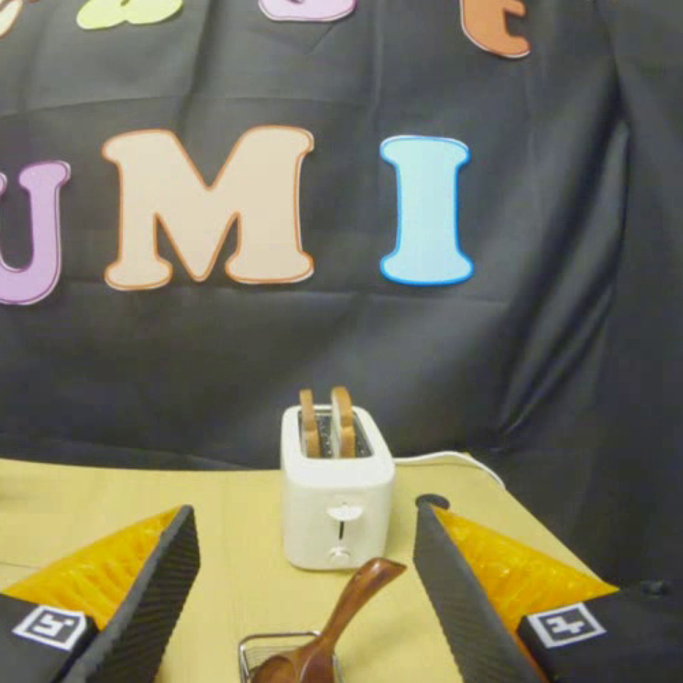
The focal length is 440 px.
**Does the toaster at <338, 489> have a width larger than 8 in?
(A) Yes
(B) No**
B

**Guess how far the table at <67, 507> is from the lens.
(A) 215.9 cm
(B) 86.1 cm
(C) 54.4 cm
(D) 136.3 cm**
C

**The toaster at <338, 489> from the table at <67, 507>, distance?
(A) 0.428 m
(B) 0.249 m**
A

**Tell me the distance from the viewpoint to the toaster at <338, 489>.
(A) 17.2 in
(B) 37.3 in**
A

